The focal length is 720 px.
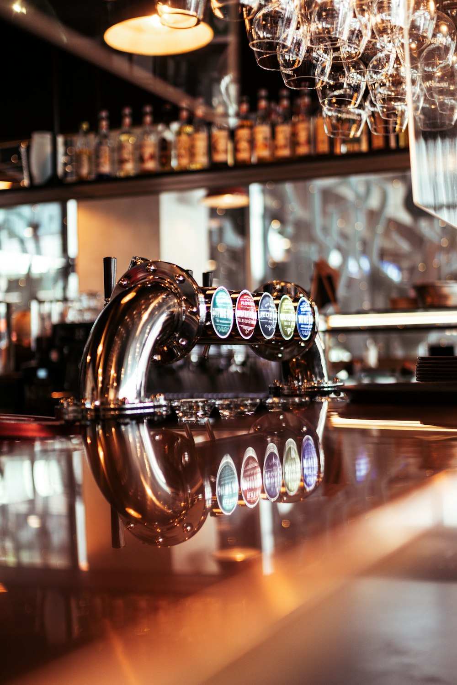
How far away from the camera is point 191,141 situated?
3.47 meters

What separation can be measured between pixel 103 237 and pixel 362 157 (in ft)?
6.19

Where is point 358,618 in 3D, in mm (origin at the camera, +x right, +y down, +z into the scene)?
(43, 92, 242)

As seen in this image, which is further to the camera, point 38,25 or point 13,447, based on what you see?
point 38,25

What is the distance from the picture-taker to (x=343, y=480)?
0.51 meters

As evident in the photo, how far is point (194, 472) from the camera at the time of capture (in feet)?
1.73

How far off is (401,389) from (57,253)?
4.74m

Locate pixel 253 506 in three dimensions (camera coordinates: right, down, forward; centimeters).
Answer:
(1, 10, 42)

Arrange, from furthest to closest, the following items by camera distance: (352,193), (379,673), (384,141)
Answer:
(352,193) → (384,141) → (379,673)

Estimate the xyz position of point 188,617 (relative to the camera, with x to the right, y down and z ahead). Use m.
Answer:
(-0.01, 0.09, 0.25)

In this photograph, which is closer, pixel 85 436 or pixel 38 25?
pixel 85 436

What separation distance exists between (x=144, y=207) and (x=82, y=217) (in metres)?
0.42

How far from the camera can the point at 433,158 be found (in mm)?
1456

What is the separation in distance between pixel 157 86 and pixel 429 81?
2.87 meters

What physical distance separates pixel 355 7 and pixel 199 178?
2233 mm

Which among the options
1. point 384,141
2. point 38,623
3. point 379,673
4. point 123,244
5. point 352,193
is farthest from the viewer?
point 352,193

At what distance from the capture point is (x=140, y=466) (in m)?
0.56

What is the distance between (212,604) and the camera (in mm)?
258

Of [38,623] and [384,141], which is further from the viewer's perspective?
[384,141]

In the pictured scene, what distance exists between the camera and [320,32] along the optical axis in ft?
3.74

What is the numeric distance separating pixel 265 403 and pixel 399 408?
23 centimetres

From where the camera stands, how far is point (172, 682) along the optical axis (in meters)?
0.20

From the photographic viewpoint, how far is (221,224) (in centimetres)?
661
